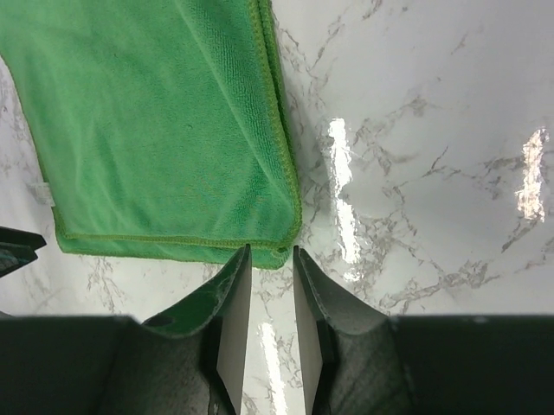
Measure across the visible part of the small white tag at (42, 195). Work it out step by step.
Physical size ≈ 2.3 cm
Opposite edges: (39, 184), (45, 204)
Size in the image = √((45 - 39)² + (204 - 184)²) = 21 px
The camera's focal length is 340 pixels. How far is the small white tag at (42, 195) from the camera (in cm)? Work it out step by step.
Distance from the camera = focal length · physical size / size in the image = 340 · 2.3 / 21 = 37.2 cm
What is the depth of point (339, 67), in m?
0.165
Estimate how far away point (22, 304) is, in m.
0.500
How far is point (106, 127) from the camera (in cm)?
26.0
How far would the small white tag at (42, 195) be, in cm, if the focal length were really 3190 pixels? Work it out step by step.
Distance from the camera = focal length · physical size / size in the image = 3190 · 2.3 / 21 = 349.4 cm
